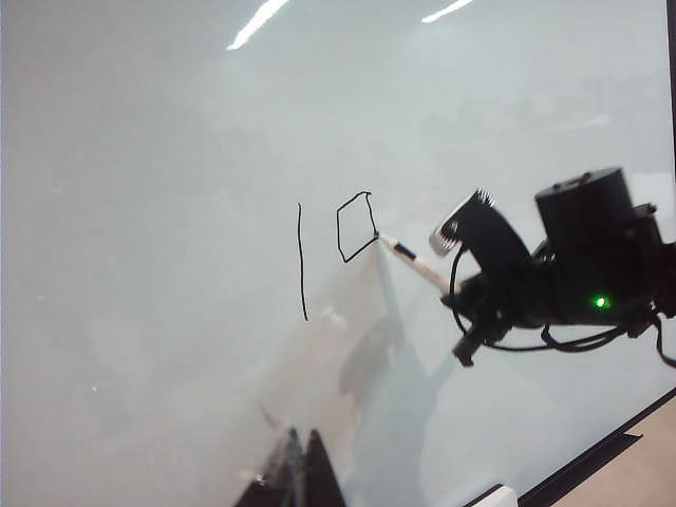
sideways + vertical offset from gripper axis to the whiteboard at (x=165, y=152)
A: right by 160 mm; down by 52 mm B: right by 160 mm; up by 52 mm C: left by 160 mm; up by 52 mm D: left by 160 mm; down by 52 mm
D
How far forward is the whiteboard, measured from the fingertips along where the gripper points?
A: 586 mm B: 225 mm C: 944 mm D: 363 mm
D
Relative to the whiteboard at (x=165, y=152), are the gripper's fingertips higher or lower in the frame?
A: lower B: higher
A
